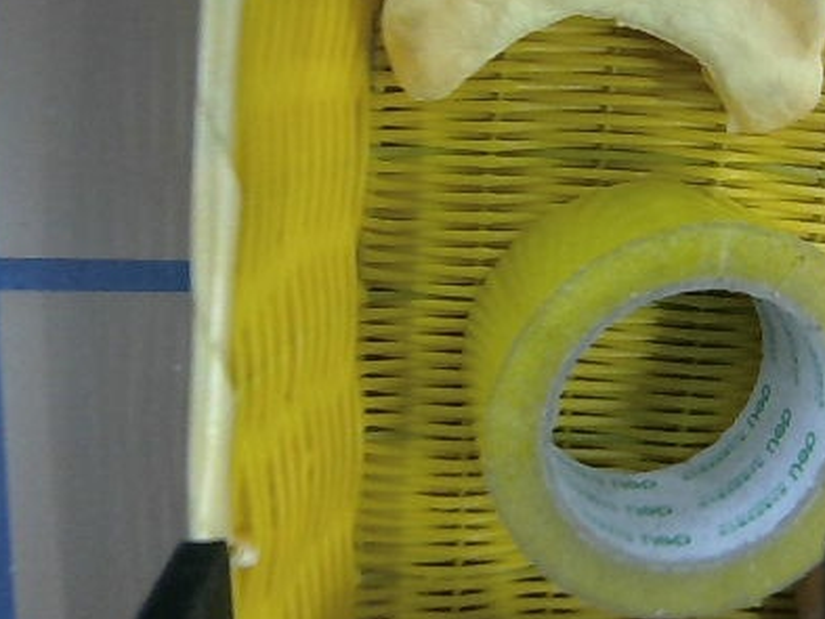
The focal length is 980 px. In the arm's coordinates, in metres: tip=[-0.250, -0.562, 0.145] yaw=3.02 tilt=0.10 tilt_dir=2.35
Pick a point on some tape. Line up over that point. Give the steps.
Tape: pixel (700, 536)
Going straight down, the gripper lands at: (453, 317)
Offset right in the image ≈ 0.065 m
Offset up in the image ≈ -0.055 m
Image right, in the arm's axes = (cos(yaw), sin(yaw)) = (cos(3.02), sin(3.02)) = (-0.993, 0.121)
Image up, in the arm's axes = (-sin(yaw), cos(yaw)) = (-0.121, -0.993)
Move = offset right × image right + offset up × image up = 0.065 × (-0.993, 0.121) + (-0.055) × (-0.121, -0.993) = (-0.058, 0.062) m
New position = tip + move = (-0.250, -0.562) + (-0.058, 0.062) = (-0.308, -0.500) m
Distance to move = √((-0.058)² + 0.062²) = 0.085 m
Lined up before moving (within 0.02 m)? 0.085 ≥ 0.02, so no
